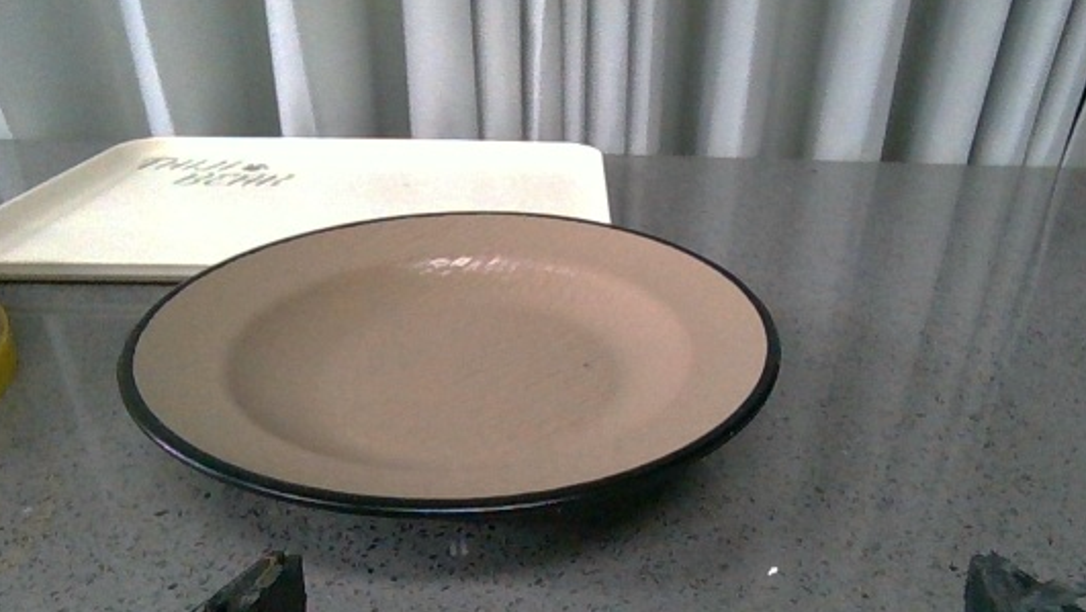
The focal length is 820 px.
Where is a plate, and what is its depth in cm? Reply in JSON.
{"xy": [446, 355], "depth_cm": 33.2}
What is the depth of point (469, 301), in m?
0.360
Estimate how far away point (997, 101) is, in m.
0.661
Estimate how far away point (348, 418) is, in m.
0.295
